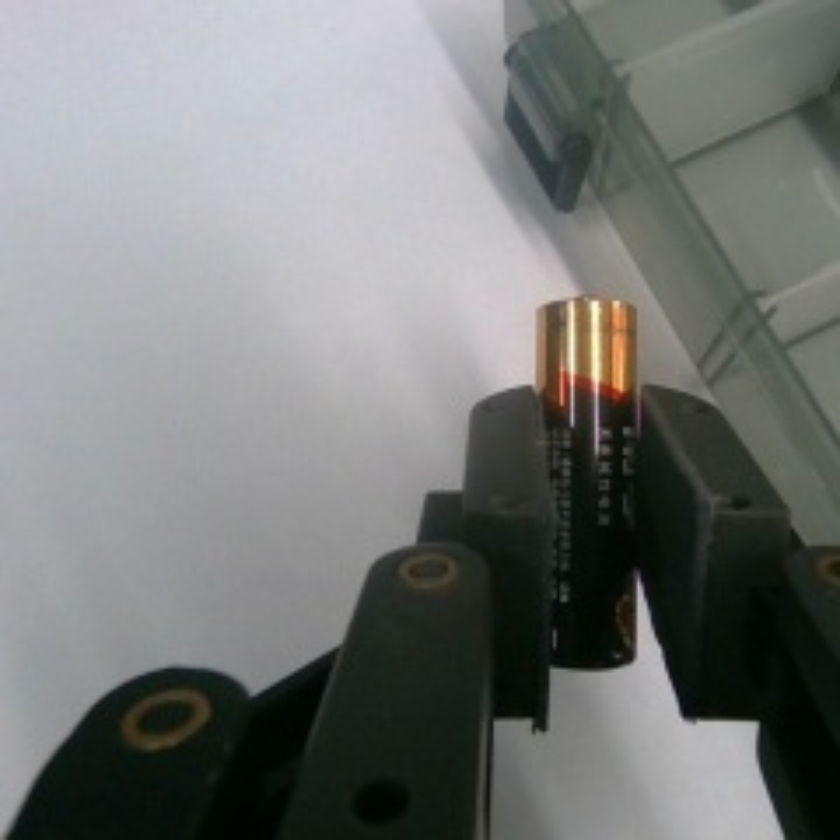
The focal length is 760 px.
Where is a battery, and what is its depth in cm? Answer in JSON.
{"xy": [586, 323], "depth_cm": 8.9}
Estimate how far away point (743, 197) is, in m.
0.170
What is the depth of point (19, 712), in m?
0.148
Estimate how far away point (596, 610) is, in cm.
9.0
